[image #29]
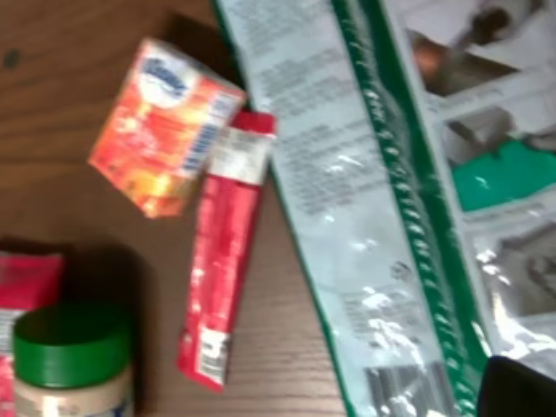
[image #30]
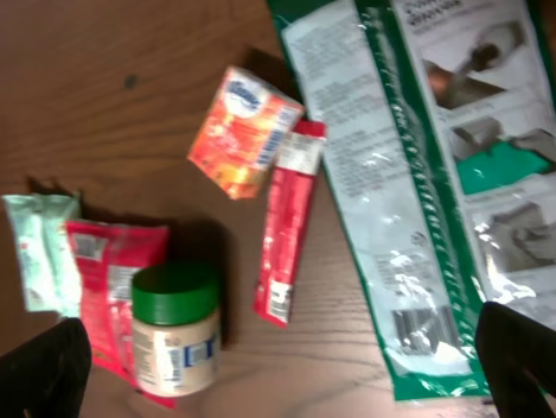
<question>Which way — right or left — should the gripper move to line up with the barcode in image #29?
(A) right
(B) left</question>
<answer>(A) right</answer>
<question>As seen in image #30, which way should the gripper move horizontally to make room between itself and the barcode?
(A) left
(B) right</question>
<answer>(A) left</answer>
